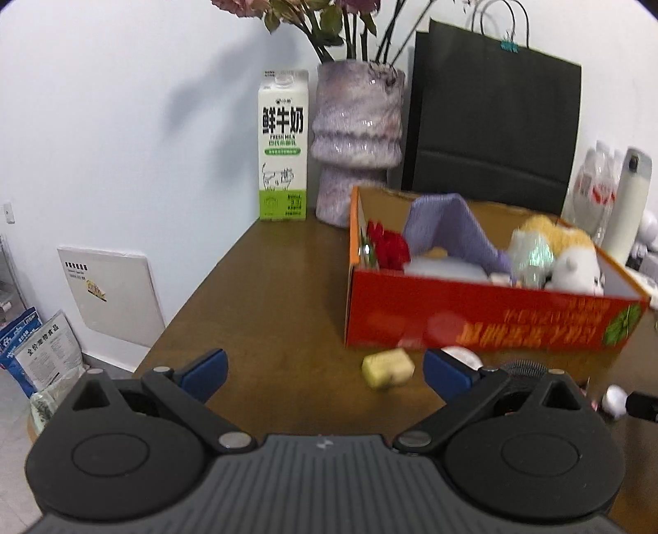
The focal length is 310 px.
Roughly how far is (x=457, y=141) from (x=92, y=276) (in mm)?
979

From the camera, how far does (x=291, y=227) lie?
17.53 inches

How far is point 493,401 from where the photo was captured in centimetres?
7.6

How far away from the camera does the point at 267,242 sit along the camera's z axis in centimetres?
40.0

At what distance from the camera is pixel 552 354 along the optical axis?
0.727 ft

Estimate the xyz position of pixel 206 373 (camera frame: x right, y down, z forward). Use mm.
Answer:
(-49, 40, 114)

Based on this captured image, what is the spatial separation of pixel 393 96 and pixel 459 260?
238mm

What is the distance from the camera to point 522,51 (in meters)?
0.285

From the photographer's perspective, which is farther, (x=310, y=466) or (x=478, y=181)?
(x=478, y=181)

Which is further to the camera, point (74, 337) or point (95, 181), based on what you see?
point (74, 337)

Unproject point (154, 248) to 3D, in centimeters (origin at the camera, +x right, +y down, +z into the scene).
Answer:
(-41.7, -6.5, 66.3)

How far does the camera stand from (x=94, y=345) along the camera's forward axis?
3.063 ft

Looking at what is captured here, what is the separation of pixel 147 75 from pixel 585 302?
78.0 centimetres

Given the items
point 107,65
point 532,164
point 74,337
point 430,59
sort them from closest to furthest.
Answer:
point 430,59, point 532,164, point 107,65, point 74,337

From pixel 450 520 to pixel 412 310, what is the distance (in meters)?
0.179

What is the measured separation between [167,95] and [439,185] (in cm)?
53.8

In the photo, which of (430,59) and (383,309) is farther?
(430,59)

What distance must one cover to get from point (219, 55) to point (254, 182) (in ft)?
0.873

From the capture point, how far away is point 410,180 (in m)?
0.408

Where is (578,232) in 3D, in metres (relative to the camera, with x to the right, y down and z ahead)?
(0.292, -0.049, 0.263)

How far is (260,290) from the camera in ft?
0.992

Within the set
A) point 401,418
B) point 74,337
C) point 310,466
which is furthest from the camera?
point 74,337

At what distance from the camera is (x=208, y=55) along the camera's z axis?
43.7 centimetres
